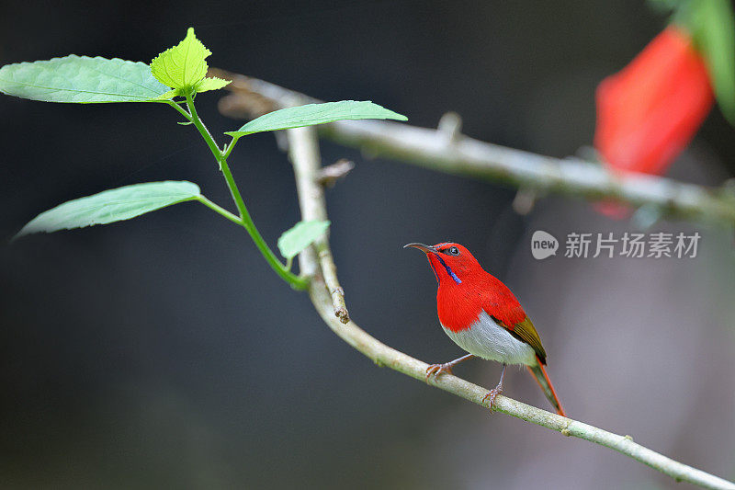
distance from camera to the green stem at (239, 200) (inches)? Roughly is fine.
16
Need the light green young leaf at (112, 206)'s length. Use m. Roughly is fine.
0.08
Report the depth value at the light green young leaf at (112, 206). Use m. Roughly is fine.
0.40
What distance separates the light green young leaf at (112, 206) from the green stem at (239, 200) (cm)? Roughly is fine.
6
